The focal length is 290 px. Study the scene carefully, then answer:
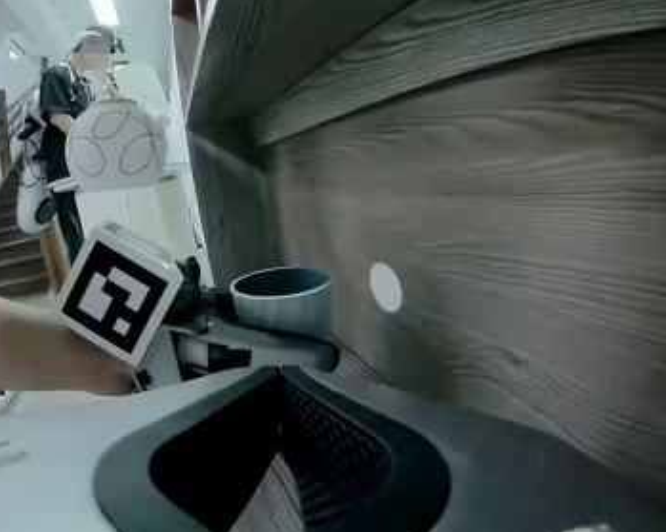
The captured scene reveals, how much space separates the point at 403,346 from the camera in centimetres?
27.6

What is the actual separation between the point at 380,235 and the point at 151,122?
1.001ft

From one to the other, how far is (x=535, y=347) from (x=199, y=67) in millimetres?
308

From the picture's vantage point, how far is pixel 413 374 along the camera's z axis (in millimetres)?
272

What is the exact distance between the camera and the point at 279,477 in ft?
0.697

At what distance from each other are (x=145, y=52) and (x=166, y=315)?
4.028 metres

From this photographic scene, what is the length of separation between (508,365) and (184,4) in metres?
0.606

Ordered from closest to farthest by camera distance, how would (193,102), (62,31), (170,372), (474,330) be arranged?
(170,372) < (474,330) < (193,102) < (62,31)

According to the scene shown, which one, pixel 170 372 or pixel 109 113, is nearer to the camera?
pixel 170 372

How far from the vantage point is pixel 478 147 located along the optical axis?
157 mm

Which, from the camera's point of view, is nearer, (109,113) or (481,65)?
(481,65)

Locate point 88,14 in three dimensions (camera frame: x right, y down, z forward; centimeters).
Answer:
(-217.3, -229.3, 145.6)

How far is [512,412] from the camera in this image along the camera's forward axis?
18.2 cm

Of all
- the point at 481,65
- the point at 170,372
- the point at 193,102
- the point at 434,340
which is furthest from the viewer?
the point at 193,102

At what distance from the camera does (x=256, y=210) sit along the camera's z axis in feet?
1.626

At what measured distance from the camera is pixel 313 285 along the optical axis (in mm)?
253

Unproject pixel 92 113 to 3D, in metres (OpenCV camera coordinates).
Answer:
(-0.274, -0.173, 0.234)

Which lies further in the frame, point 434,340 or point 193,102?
point 193,102

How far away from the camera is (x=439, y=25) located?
12.9cm

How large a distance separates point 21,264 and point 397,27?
3452 mm

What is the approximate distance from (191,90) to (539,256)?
12.59 inches

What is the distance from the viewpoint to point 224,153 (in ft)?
1.458

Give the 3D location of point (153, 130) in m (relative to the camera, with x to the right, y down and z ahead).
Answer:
(-0.218, -0.165, 0.286)
